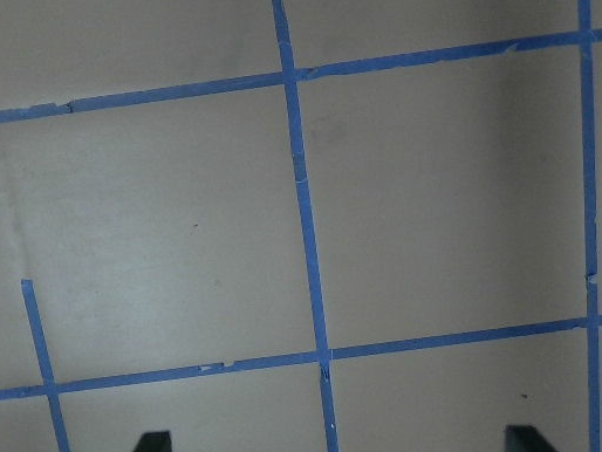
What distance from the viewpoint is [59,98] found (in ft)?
1.45

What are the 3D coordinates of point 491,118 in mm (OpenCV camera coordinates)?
(155, -87, 450)

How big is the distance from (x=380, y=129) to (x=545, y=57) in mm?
142

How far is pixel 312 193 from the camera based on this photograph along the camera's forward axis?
458 millimetres

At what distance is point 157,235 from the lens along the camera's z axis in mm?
462

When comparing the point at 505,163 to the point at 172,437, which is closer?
the point at 505,163

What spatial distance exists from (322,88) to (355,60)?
34mm

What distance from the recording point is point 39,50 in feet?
1.43

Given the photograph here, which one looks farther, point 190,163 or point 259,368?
point 259,368

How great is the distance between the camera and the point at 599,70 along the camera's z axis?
1.459ft

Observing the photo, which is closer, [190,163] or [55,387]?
[190,163]

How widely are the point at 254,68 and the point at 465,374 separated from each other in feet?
1.05

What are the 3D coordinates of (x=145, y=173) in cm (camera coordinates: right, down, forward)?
(-12.9, -4.3, 45.3)

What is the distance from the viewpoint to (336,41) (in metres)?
0.44

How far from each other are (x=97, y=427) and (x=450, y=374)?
1.063 ft

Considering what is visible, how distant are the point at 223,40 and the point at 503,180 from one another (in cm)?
25.6

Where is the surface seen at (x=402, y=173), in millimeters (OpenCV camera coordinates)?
(84, -43, 456)

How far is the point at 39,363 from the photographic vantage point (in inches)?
18.83

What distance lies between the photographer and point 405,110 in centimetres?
44.8

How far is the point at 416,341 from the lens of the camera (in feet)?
1.58

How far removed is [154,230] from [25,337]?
15.3 centimetres
